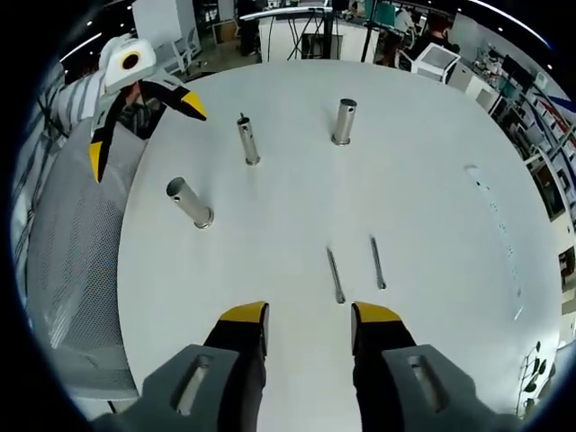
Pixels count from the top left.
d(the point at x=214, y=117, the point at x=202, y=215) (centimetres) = 20.5
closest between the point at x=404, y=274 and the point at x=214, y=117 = point at x=404, y=274
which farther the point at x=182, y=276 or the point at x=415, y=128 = point at x=415, y=128
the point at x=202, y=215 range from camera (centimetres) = 17.3
